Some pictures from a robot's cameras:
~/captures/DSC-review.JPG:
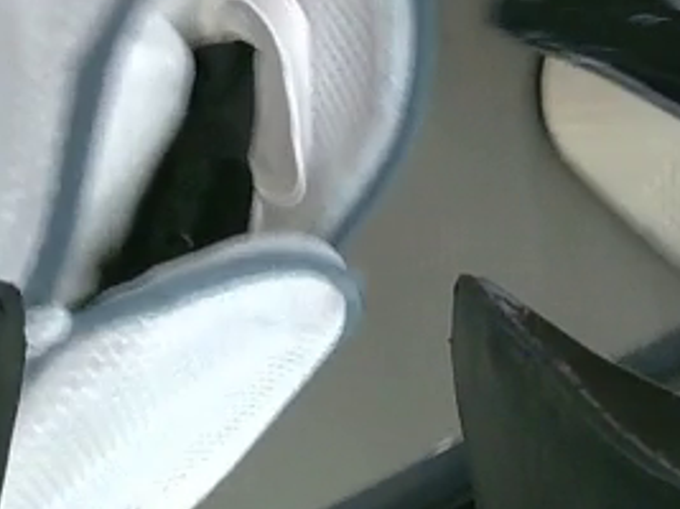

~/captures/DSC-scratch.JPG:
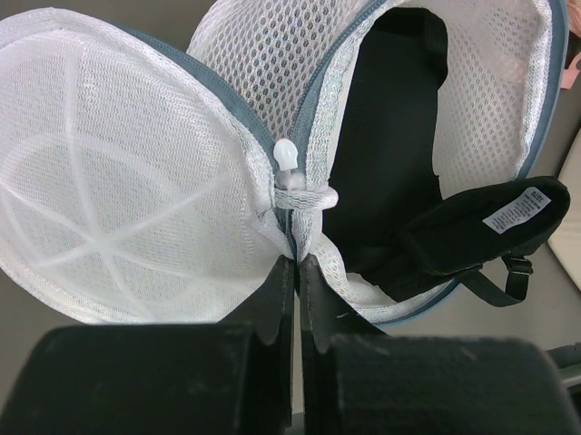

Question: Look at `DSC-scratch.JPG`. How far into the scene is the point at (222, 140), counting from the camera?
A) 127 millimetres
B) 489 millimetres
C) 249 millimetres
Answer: A

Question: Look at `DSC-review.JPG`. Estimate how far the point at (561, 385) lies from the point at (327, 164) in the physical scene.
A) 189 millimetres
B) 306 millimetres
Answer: A

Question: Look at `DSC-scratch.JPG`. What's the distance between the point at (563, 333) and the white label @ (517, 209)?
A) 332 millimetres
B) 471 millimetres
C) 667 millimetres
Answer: A

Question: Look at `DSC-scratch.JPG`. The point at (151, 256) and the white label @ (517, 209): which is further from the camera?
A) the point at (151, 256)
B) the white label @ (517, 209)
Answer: B

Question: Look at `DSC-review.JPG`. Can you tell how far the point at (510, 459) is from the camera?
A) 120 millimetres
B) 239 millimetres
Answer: A

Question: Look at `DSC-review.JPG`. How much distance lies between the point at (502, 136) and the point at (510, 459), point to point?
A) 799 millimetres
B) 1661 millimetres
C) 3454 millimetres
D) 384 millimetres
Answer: D

